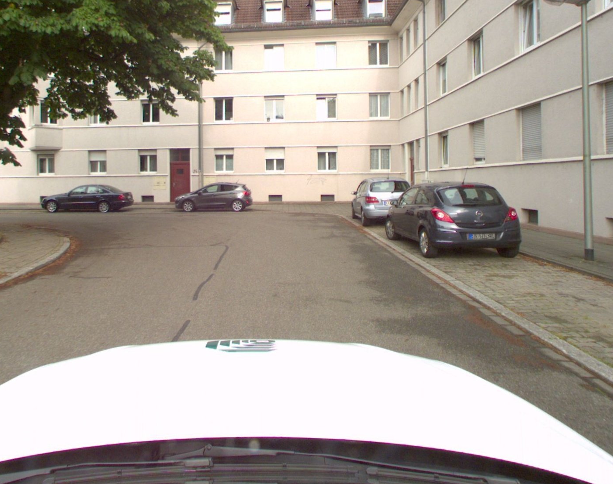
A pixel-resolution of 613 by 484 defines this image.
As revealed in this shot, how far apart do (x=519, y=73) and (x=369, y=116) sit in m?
12.8

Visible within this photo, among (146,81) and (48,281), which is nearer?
(48,281)

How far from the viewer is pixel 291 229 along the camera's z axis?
1300cm

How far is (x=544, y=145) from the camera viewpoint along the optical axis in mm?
11841

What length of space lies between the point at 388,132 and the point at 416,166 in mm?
3632

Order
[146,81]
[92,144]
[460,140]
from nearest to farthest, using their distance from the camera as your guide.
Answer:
[146,81], [460,140], [92,144]

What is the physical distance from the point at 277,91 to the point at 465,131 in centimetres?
1166

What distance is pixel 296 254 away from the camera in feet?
29.1

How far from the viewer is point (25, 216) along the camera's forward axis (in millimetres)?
17772

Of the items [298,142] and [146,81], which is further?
[298,142]

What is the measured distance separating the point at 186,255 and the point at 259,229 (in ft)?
14.4

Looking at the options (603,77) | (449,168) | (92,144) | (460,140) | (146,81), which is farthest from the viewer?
(92,144)

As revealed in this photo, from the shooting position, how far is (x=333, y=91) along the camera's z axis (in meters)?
24.4

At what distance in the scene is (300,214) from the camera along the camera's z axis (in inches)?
742

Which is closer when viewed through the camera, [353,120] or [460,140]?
[460,140]

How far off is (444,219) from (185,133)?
763 inches

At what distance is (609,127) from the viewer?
9.89m

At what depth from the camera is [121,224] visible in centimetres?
1454

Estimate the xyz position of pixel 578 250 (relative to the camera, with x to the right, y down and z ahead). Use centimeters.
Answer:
(502, 7, 918)

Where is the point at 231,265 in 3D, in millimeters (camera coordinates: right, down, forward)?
(-1388, 407, 7701)

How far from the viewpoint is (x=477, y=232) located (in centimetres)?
852

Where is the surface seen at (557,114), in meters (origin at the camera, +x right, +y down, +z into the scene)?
(5.99, -3.12, 11.20)

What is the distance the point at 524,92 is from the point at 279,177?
14583 mm
